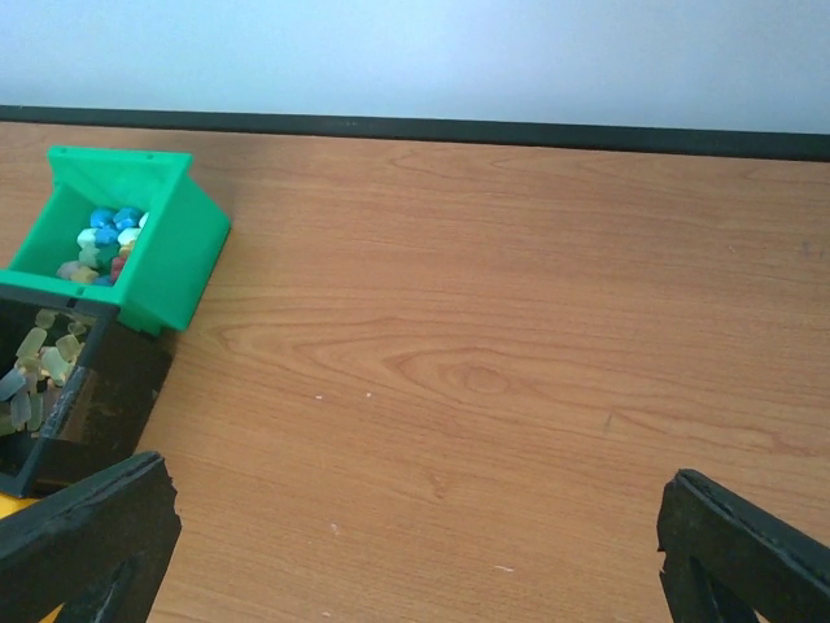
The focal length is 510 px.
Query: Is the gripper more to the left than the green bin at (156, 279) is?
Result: No.
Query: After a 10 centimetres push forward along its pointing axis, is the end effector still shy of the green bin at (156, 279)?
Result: Yes.
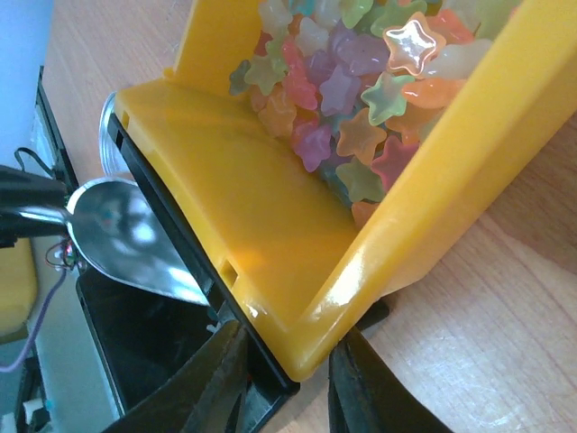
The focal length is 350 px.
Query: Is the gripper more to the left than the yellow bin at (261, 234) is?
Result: No.
